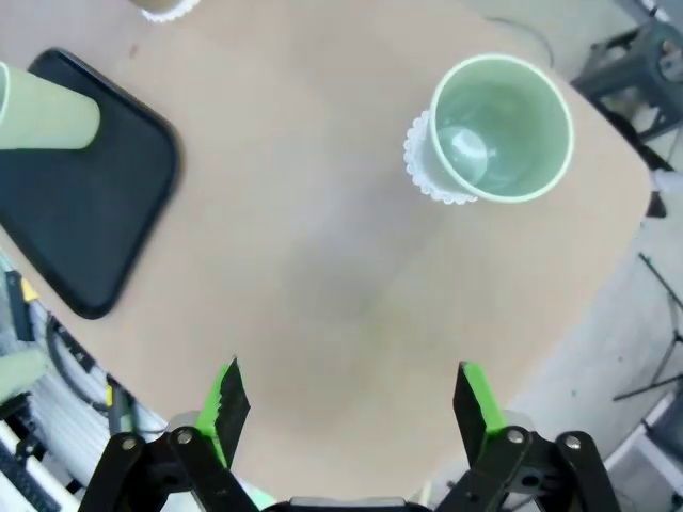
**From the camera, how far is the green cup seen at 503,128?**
The camera sees the green cup seen at 503,128 at a depth of 28 centimeters.

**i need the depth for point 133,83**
The picture puts point 133,83 at a depth of 36 centimeters.

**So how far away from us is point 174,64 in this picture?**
Relative to the camera, point 174,64 sits at a depth of 36 centimeters.

